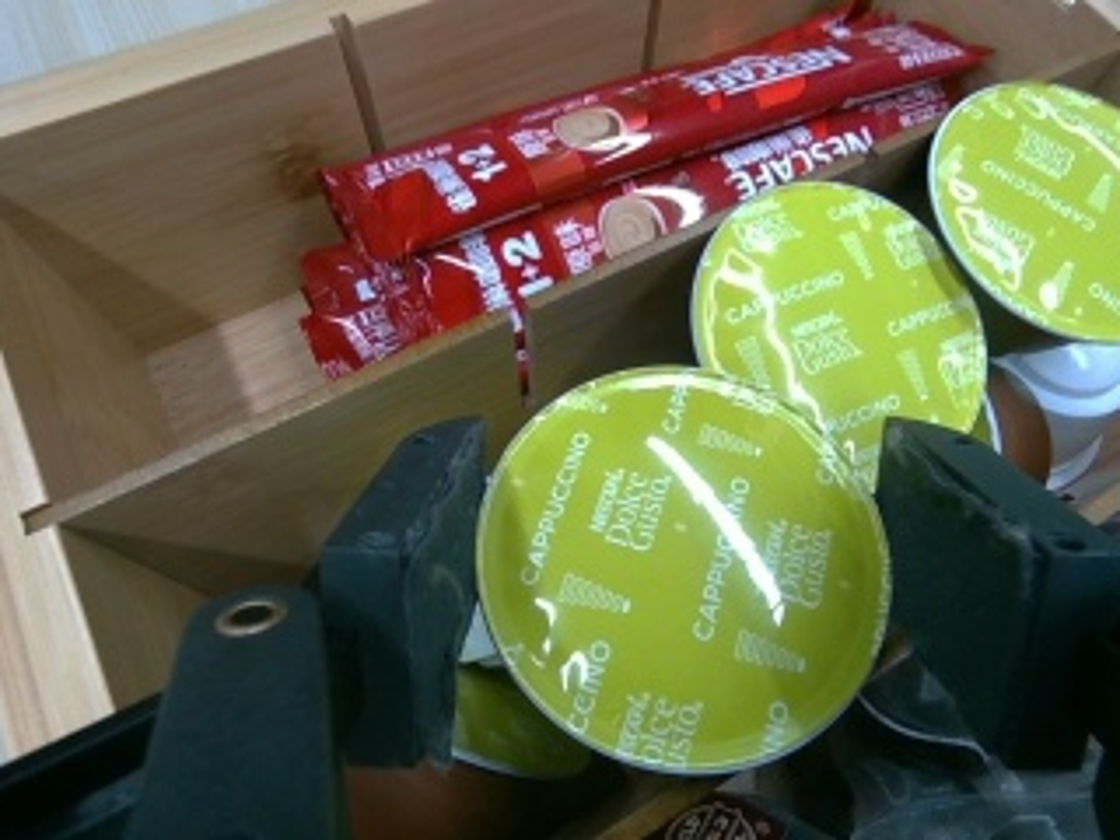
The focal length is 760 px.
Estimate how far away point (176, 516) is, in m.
0.112
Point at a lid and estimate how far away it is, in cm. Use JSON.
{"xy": [684, 554], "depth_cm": 9.5}
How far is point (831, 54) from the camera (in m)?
0.167
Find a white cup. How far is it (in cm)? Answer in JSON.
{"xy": [1083, 376], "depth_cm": 15.7}
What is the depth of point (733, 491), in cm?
9.9
